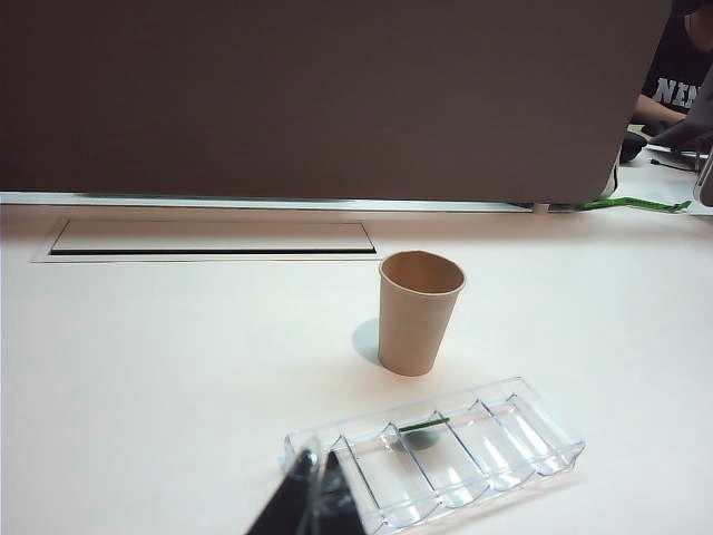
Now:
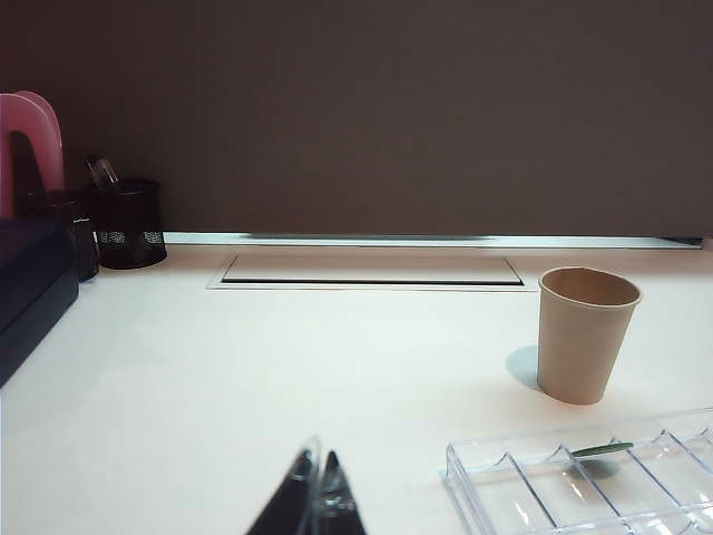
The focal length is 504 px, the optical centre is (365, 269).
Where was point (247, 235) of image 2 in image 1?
[82, 194]
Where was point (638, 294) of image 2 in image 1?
[463, 280]
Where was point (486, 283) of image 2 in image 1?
[340, 251]
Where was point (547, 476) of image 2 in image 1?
[375, 451]
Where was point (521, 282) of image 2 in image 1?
[374, 250]
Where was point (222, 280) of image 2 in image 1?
[50, 251]
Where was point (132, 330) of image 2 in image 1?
out of view
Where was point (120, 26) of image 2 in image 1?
out of view
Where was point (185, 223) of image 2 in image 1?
[2, 181]
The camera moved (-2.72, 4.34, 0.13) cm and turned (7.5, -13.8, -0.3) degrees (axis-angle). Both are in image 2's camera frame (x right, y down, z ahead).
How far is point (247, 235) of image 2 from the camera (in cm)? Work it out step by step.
In image 1: (82, 194)
Lens distortion: small
Corrected for the turn = (82, 194) rotated by (-7.5, 13.8, 0.3) degrees = (227, 264)
Shift in y = 264 - 235 = 29 px
Pixels from centre = 264 - 269 = -5 px
Depth = (focal length * move down - pixels from centre * move ahead) / shift = (504 * 4.34 - (-5) * 0.13) / 29 = (2187.36 - (-0.65)) / 29 = 2188.01 / 29 = 75.4 cm
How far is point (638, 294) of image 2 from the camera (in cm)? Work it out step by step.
In image 1: (463, 280)
Lens distortion: small
Corrected for the turn = (463, 280) rotated by (-7.5, 13.8, 0.3) degrees = (600, 351)
Shift in y = 351 - 294 = 57 px
Pixels from centre = 351 - 269 = 82 px
Depth = (focal length * move down - pixels from centre * move ahead) / shift = (504 * 4.34 - 82 * 0.13) / 57 = (2187.36 - 10.66) / 57 = 2176.7 / 57 = 38.2 cm
